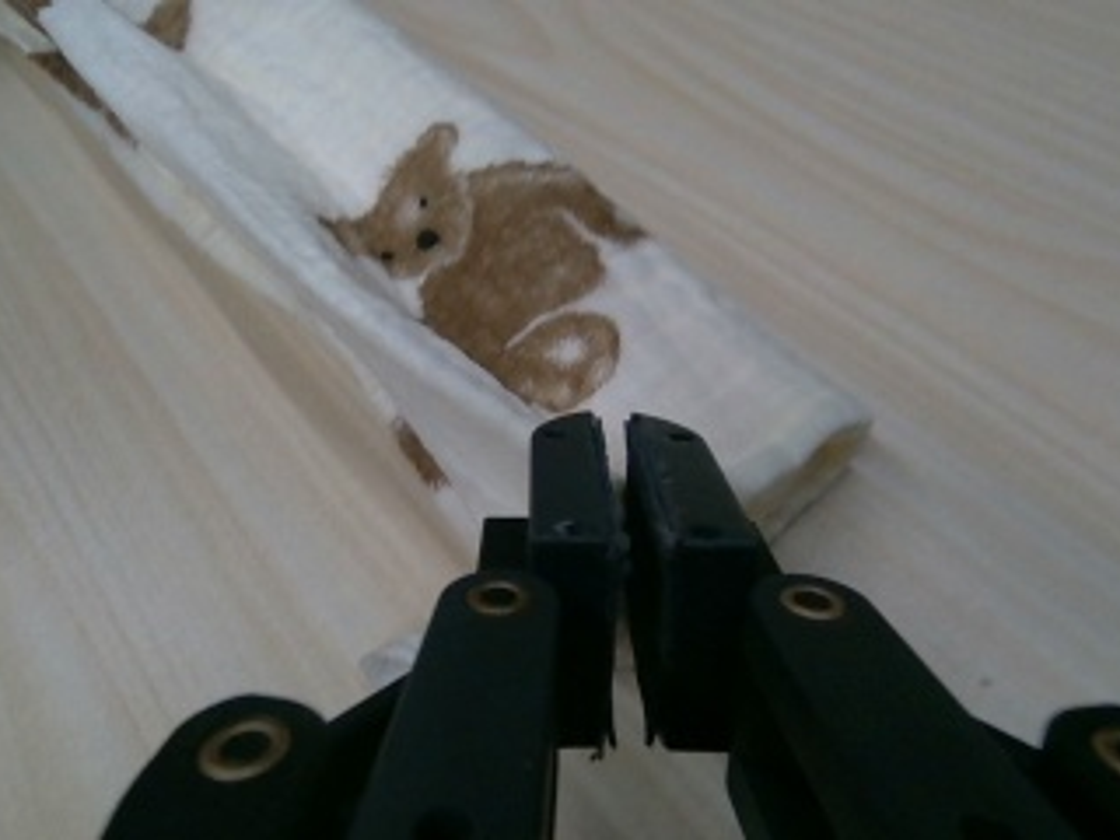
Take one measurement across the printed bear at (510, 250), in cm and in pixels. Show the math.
True size: about 4.1 cm
Opposite edges: (437, 330), (580, 177)
Size in pixels = sqrt((580 - 437)^2 + (330 - 177)^2) = 209 px
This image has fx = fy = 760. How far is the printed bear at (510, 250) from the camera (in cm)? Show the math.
Depth = focal length * true size / size in pixels = 760 * 4.1 / 209 = 14.9 cm
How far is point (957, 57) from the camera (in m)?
0.185
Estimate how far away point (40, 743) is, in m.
0.127
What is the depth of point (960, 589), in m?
0.122
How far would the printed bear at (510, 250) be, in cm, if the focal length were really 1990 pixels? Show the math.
Depth = focal length * true size / size in pixels = 1990 * 4.1 / 209 = 39.0 cm
